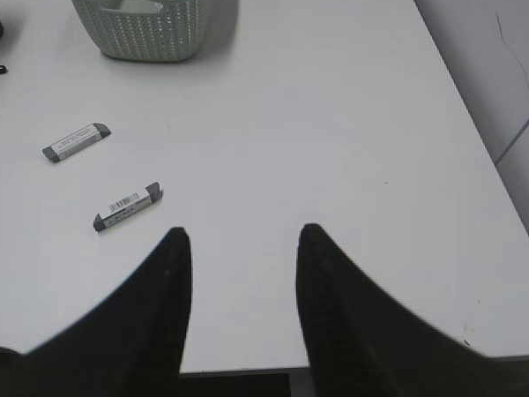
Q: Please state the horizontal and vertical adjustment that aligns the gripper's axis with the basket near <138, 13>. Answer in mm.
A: To line the gripper up with the basket near <138, 13> in its own frame, it should move 102 mm to the left and 34 mm up.
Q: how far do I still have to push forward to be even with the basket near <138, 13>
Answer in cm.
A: Along the tool axis, the basket near <138, 13> sits beyond the tool tip by 37 cm.
